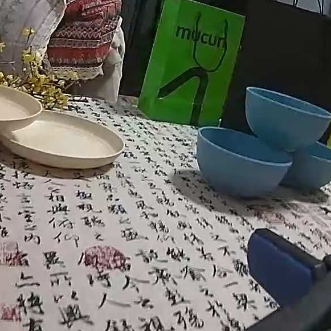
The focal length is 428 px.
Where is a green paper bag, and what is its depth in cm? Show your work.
Position in the image: (188, 58)
Opposite edges: (150, 54), (232, 74)
Size in the image = sqrt((232 - 150)^2 + (74 - 54)^2) = 84 px
True size: about 19.6 cm
Depth = focal length * true size / size in the image = 428 * 19.6 / 84 = 99.9 cm
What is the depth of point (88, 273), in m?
0.36
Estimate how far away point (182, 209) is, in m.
0.53
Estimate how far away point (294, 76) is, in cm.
91.3
